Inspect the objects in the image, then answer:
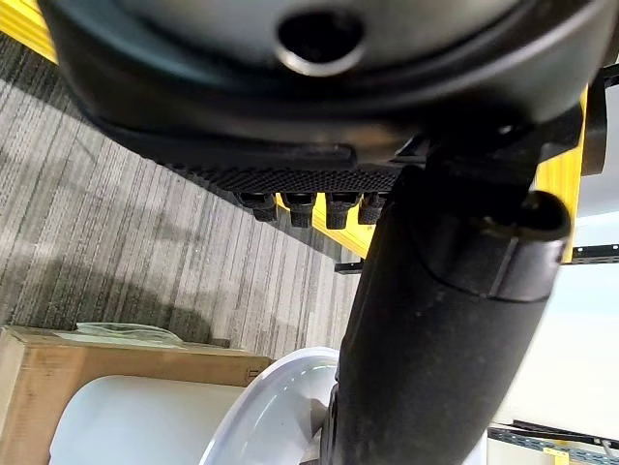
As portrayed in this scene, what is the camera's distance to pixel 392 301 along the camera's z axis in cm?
5.7

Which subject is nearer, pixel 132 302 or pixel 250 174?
pixel 250 174

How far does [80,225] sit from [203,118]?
24.70 inches

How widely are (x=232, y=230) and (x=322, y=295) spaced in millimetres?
391

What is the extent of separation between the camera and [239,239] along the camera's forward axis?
2.446 feet

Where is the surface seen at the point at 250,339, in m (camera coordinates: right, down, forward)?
(-0.193, 0.252, 0.777)

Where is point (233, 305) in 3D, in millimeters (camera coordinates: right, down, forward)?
(-225, 154, 738)

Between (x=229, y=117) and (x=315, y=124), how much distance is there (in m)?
0.01

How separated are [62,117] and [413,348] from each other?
69.6 centimetres

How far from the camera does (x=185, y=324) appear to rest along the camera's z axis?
649 millimetres

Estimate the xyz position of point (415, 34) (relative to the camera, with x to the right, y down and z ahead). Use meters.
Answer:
(0.014, -0.031, 0.043)

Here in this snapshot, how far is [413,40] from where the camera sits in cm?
4.4

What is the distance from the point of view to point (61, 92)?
1.660ft

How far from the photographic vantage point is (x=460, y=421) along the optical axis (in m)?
0.06

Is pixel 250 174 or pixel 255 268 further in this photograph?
pixel 255 268

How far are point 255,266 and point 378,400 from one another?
74.5 cm

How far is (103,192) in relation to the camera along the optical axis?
1.790 ft

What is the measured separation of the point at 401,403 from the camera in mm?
63

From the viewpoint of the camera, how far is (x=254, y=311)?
78.8 cm

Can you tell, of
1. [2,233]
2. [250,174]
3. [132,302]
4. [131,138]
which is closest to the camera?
[131,138]

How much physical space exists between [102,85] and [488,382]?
87mm

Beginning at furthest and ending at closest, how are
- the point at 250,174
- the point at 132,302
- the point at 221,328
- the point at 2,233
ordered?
the point at 221,328 > the point at 132,302 > the point at 2,233 > the point at 250,174

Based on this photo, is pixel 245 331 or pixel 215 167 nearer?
pixel 215 167
